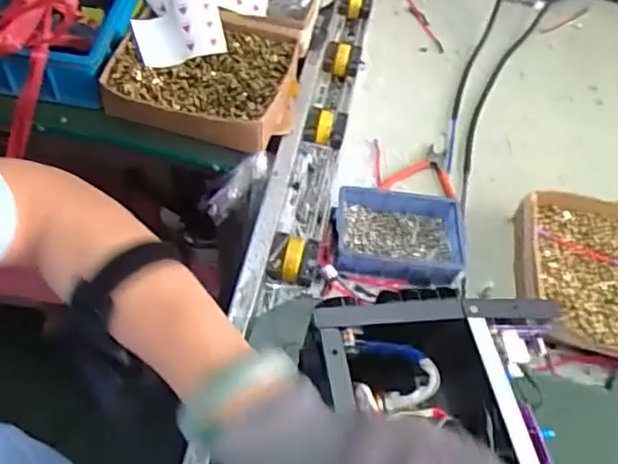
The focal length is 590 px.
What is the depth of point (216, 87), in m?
0.721
